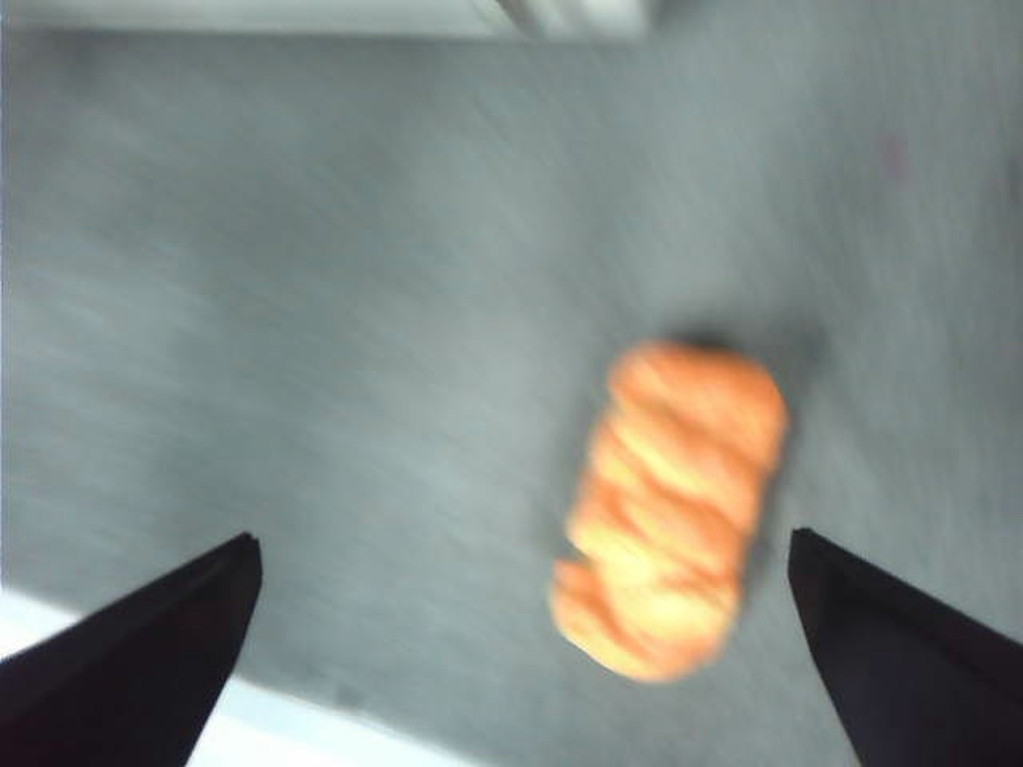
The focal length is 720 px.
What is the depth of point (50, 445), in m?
0.362
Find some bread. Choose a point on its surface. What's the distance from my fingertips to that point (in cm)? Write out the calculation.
Where the fingertips would meet: pixel (530, 554), depth ≈ 12.3 cm
Bread: pixel (672, 508), depth ≈ 22.9 cm
Forward = object depth - fingertip depth = 22.9 - 12.3 = 10.6 cm
Right of the fingertips ≈ 4.6 cm
Down from the fingertips ≈ 1.1 cm
Straight-line distance = √(forward² + right² + down²) = √(10.6² + 4.6² + 1.1²) = 11.6 cm
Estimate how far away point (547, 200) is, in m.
0.296
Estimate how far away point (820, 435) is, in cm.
25.3
